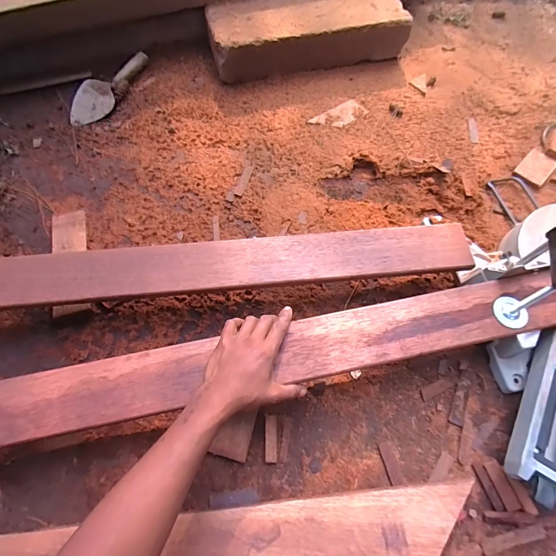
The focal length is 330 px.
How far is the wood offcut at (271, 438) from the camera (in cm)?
51.9
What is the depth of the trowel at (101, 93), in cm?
82.0
